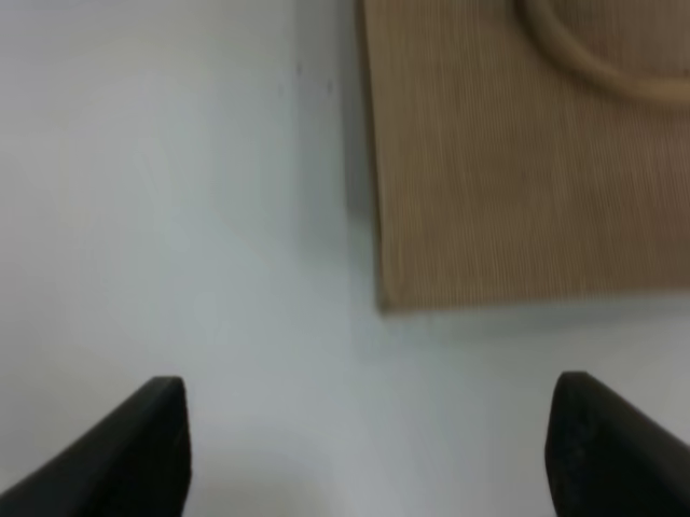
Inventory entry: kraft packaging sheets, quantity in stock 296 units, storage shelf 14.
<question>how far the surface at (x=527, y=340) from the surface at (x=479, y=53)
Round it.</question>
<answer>18 centimeters</answer>
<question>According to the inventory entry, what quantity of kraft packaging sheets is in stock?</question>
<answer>The quantity in stock is 296 units.</answer>
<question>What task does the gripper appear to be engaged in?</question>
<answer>The gripper appears to be approaching a flat brown item with a curved, handle-like piece, possibly to pick it up.</answer>
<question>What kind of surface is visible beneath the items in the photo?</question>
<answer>The surface is a plain, pale white or light grey one with a slight sheen.</answer>
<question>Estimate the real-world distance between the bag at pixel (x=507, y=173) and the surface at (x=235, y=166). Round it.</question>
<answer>17 centimeters</answer>
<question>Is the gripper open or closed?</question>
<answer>It is open.</answer>
